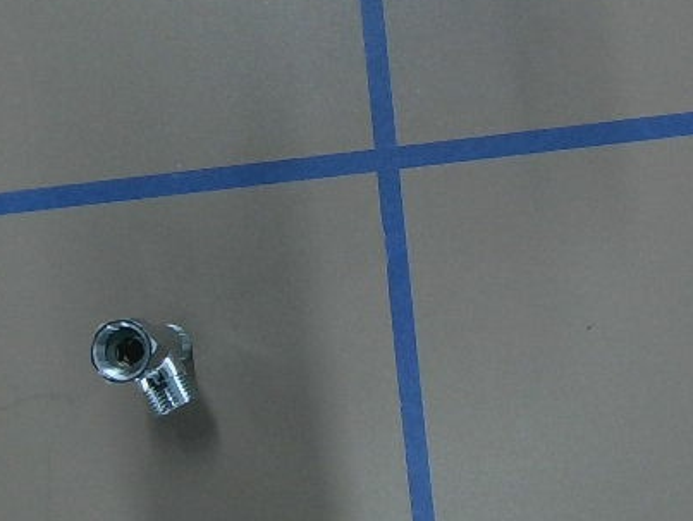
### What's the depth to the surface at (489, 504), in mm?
350 millimeters or so.

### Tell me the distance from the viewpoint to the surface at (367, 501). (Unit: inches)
About 14.0 inches from the camera.

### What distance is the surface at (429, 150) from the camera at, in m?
0.355 meters.

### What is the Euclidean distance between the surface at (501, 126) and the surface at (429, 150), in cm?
Roughly 3.4 centimeters in a straight line.

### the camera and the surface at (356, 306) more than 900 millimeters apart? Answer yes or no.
No

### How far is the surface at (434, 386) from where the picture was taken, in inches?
Roughly 13.9 inches from the viewpoint.

